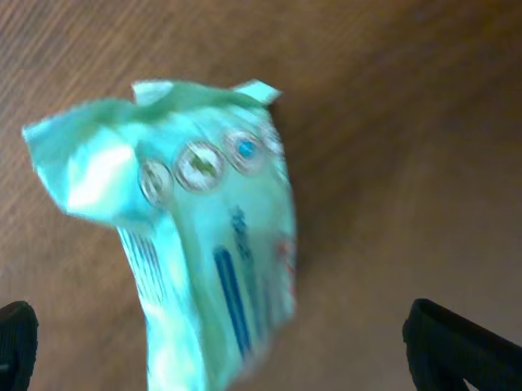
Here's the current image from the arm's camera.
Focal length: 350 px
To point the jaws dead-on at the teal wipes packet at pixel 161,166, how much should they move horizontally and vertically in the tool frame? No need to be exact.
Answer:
To center the teal wipes packet at pixel 161,166 on the tool axis, the gripper moves 2 cm left and 4 cm up.
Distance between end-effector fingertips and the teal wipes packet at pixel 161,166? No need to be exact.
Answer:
The teal wipes packet at pixel 161,166 is 5 cm away.
